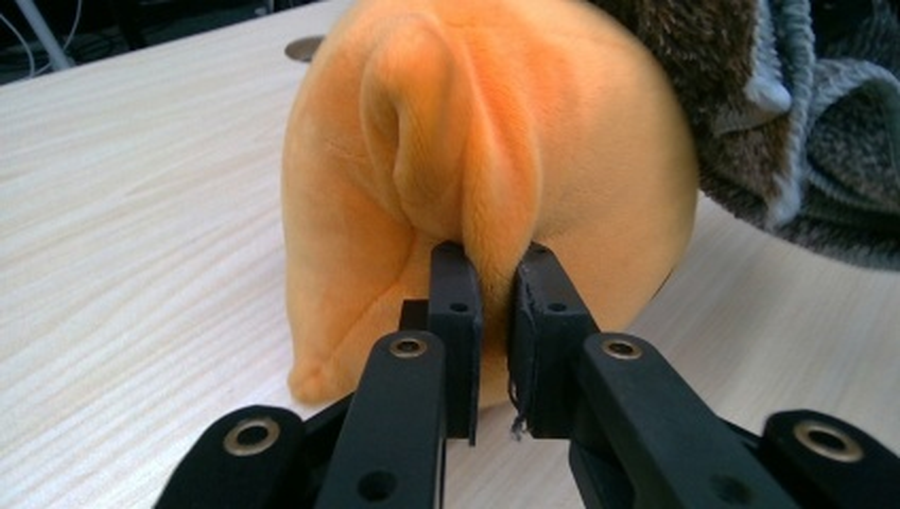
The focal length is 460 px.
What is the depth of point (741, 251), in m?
0.226
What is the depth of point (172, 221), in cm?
22.7
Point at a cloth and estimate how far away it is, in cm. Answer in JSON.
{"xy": [782, 68], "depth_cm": 10.3}
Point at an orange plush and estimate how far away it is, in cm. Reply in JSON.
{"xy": [489, 134], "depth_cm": 10.9}
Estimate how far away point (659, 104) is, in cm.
12.4
